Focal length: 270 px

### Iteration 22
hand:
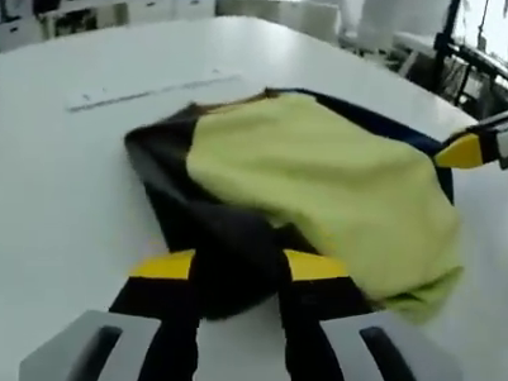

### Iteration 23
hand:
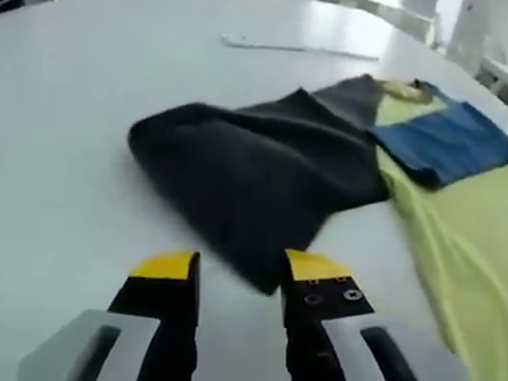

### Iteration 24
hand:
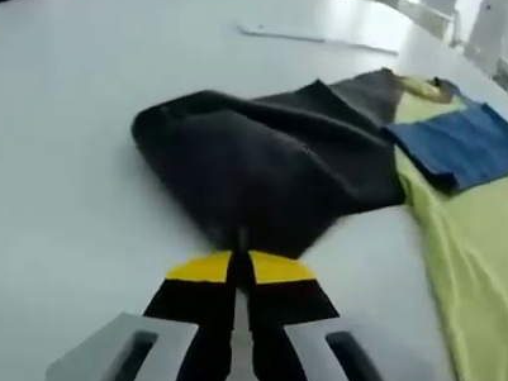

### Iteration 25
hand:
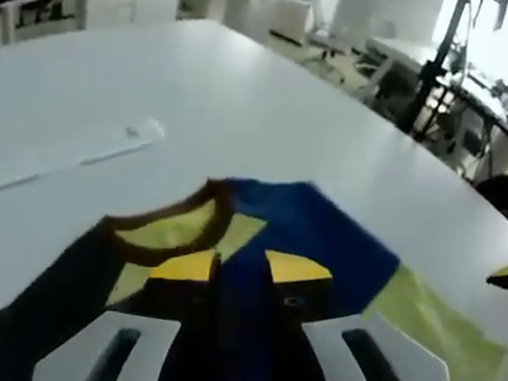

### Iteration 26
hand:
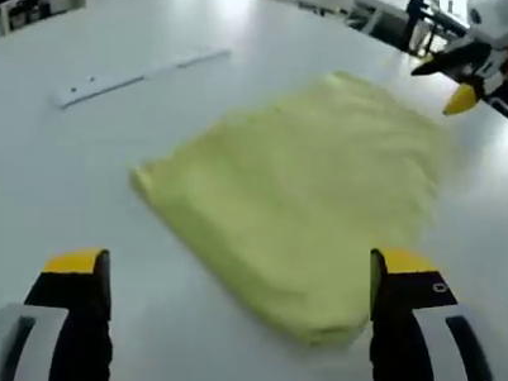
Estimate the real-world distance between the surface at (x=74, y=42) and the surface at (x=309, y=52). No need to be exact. approximately 48 centimetres
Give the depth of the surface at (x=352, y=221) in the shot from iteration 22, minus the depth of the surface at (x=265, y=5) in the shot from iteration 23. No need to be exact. -44 centimetres
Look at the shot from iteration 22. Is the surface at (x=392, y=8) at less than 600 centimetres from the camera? yes
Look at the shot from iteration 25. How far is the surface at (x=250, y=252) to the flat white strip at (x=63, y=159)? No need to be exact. approximately 24 centimetres
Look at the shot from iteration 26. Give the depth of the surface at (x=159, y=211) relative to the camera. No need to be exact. approximately 20 centimetres
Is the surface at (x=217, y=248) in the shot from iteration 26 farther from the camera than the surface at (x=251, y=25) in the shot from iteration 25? no
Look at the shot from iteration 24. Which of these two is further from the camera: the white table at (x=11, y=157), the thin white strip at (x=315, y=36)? the thin white strip
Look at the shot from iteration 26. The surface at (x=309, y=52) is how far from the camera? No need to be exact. approximately 44 centimetres
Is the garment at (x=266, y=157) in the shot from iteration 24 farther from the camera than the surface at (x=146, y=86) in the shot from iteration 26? no
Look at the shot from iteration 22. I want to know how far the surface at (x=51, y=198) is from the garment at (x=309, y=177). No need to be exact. approximately 23 centimetres
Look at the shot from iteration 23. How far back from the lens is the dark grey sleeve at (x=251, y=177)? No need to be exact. approximately 17 centimetres
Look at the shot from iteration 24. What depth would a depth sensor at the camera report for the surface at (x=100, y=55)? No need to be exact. approximately 25 centimetres
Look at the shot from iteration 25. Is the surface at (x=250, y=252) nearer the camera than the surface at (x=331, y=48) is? yes
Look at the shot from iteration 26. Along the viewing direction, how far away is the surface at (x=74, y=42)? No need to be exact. approximately 40 centimetres
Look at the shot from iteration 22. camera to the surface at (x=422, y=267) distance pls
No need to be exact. approximately 16 centimetres
